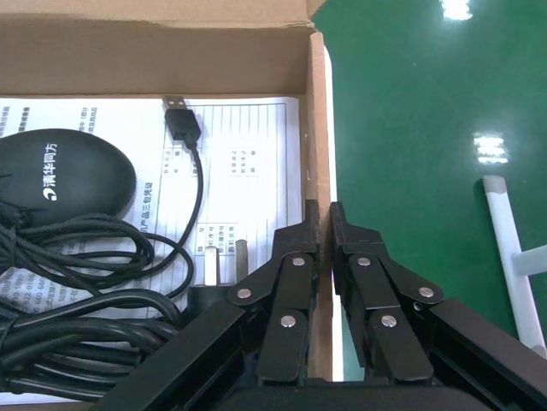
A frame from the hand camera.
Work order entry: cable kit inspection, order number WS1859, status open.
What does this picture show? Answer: A black gripper is closed around the edge of an open cardboard box holding black cables, a rounded black device and printed paper, with a shiny green surface to the right.
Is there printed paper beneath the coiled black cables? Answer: Yes, there is.
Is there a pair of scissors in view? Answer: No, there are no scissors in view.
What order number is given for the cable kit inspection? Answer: The order number is WS1859.
Is it the box at pixel [320, 128] or the point at pixel [42, 175] that's closer to the camera? Answer: box
Work out how far the point at pixel [42, 175] is from the spot at [171, 198]. I need it in centimeters. Digits only. Answer: 6.4
